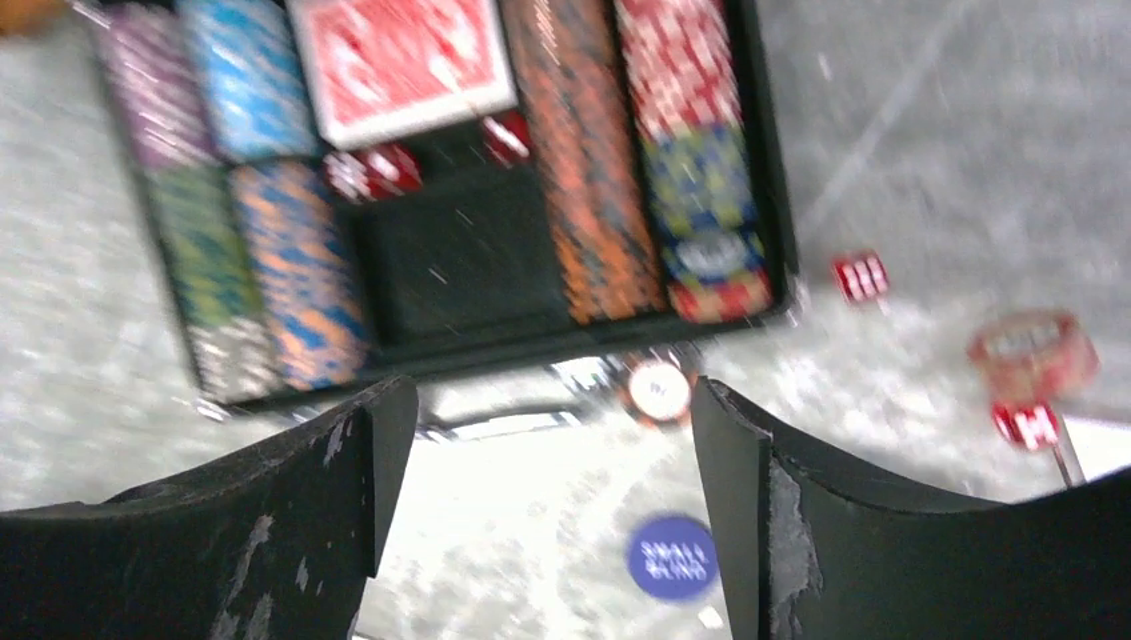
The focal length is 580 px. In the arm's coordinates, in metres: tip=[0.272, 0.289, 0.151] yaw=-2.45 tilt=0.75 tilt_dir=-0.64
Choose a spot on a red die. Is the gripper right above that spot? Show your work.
Red die: at (1026, 426)
Spot straight below the gripper: (613, 328)
Error right in the image ≈ 0.173 m
Error up in the image ≈ -0.041 m
Image right, in the arm's axes = (cos(yaw), sin(yaw)) = (cos(-2.45), sin(-2.45)) = (-0.770, -0.638)
Image up, in the arm's axes = (-sin(yaw), cos(yaw)) = (0.638, -0.770)
Move = error right × image right + error up × image up = 0.173 × (-0.770, -0.638) + (-0.041) × (0.638, -0.770) = (-0.159, -0.079) m
New position = tip + move = (0.272, 0.289) + (-0.159, -0.079) = (0.113, 0.210) m
Length of the move = √((-0.159)² + (-0.079)²) = 0.178 m
Lined up (within 0.02 m)? 0.178 ≥ 0.02, so no
